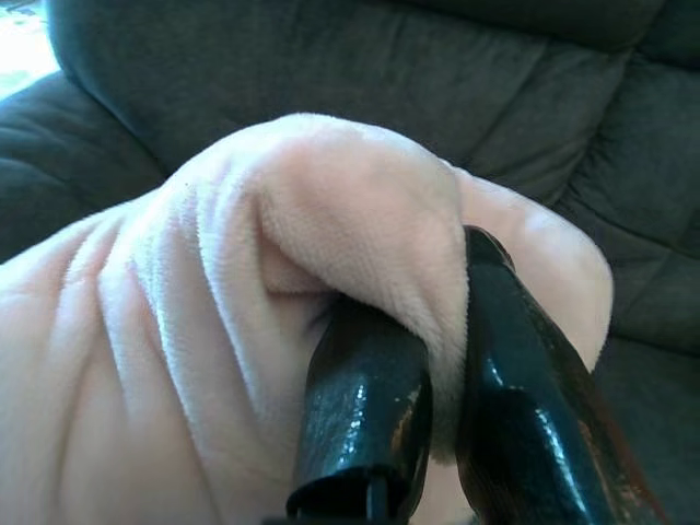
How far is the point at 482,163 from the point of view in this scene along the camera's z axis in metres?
0.526

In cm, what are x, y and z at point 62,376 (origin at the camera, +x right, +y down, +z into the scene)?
(-5.8, 2.6, 8.8)

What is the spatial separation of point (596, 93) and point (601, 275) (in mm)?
488

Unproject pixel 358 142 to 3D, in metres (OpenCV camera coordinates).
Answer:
(0.001, -0.016, 0.066)

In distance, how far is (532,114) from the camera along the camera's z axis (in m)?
0.504

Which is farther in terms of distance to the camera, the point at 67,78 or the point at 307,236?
the point at 67,78

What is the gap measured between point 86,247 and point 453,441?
0.313 ft

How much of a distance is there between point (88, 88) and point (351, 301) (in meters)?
0.606

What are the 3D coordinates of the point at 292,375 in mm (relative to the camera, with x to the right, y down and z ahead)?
(-9, 20, 71)

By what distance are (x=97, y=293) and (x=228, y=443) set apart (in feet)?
0.153

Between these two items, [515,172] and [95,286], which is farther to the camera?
[515,172]

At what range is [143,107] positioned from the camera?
1.688ft

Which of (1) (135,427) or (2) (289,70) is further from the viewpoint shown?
(2) (289,70)

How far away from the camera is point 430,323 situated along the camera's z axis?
0.060 metres

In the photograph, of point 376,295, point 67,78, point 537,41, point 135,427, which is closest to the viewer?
point 376,295

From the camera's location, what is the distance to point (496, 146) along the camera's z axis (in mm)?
517

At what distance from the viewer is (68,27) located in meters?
0.502

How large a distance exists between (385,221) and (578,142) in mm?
543

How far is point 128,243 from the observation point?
98mm

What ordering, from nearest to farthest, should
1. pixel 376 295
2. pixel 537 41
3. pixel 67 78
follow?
pixel 376 295 < pixel 537 41 < pixel 67 78

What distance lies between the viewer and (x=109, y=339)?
90 millimetres

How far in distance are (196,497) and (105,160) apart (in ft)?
1.705

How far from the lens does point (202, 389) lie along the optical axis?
7.7cm
